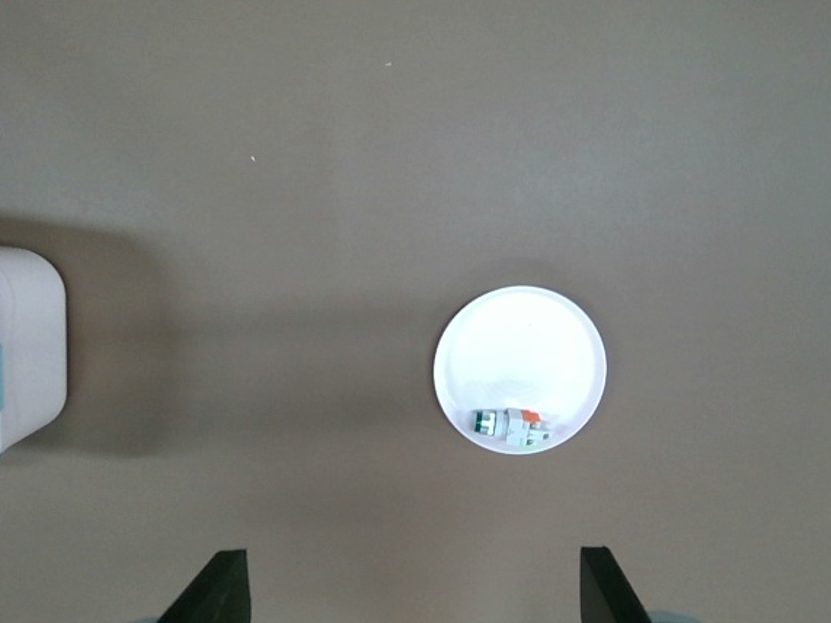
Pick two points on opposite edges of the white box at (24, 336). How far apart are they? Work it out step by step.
Physical span ~ 18.6 cm
Edges: (24, 251), (24, 437)
Span in the image = 437 - 251 = 186 px
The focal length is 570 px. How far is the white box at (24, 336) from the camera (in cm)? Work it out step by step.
Distance = focal length * physical span / span in the image = 570 * 18.6 / 186 = 57.0 cm
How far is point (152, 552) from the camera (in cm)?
66.4
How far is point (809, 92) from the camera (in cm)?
56.4
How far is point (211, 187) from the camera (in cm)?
58.3
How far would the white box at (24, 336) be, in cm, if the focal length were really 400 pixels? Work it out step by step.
Distance = focal length * physical span / span in the image = 400 * 18.6 / 186 = 40.0 cm
